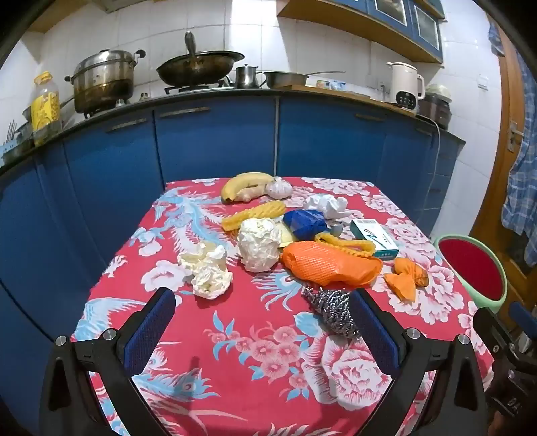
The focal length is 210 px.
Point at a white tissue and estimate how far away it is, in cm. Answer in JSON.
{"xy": [260, 236], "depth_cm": 23.1}
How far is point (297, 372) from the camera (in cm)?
15.2
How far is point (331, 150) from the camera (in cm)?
67.9
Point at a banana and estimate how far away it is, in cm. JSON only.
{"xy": [243, 180], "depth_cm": 44.7}
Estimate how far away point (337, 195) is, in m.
0.457
